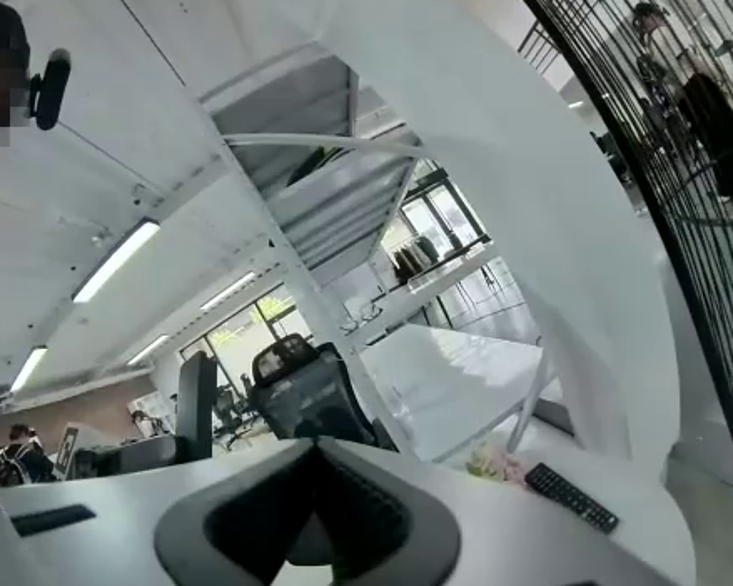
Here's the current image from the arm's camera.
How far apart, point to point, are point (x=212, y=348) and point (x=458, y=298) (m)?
4.555m.
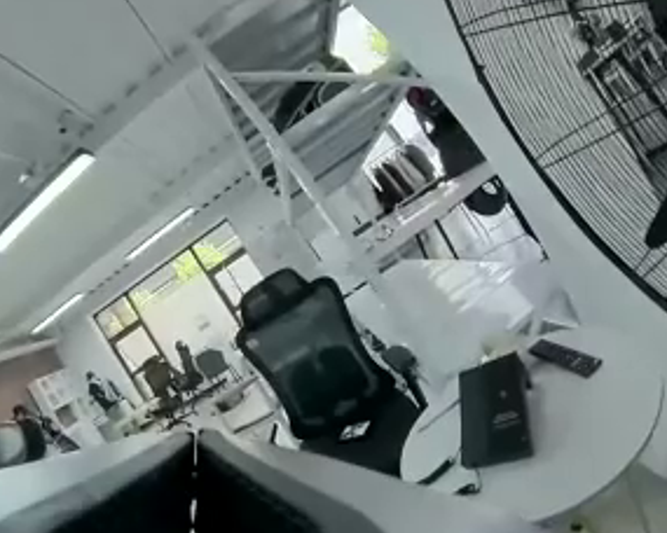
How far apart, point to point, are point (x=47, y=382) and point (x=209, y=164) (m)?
3.909m.
